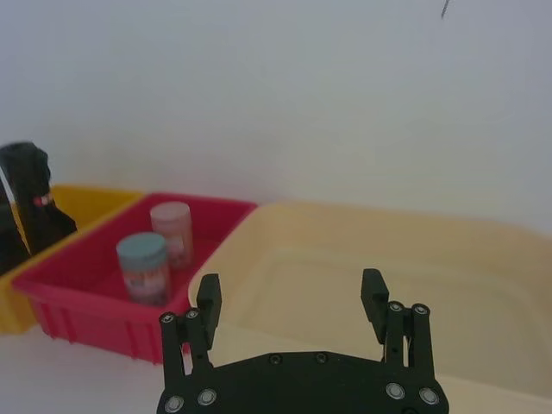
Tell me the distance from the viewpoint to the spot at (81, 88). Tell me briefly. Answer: Around 50.9 centimeters.
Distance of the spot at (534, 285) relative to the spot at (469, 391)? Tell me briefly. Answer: Straight line: 24.4 centimeters.
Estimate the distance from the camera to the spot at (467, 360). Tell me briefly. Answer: Roughly 32.0 centimeters.
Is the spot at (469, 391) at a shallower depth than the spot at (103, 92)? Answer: Yes.
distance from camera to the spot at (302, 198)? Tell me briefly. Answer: Roughly 47.9 centimeters.
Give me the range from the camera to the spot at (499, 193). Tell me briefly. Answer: About 39.7 centimeters.
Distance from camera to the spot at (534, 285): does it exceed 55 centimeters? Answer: No.
